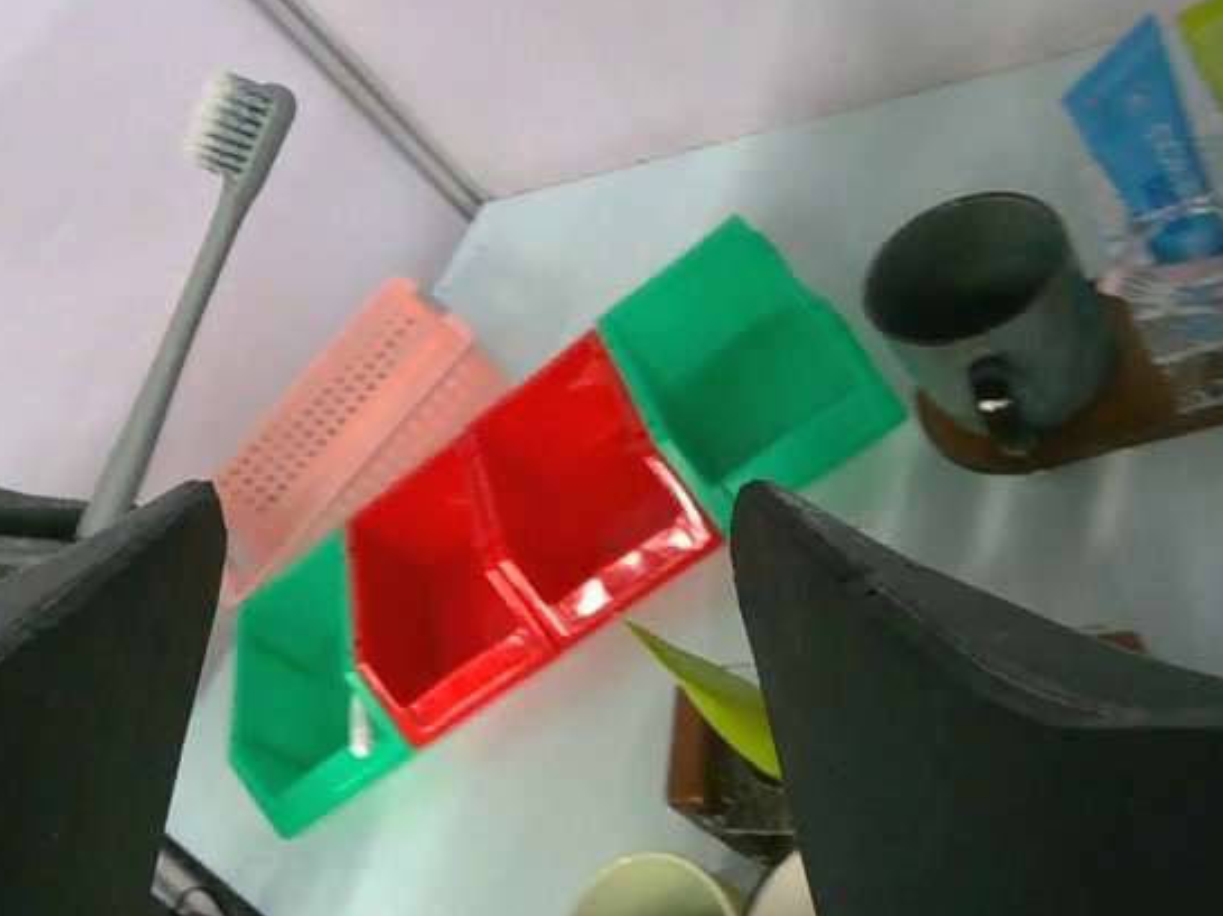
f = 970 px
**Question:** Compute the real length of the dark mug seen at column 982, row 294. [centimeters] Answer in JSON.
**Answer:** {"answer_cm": 11.6}

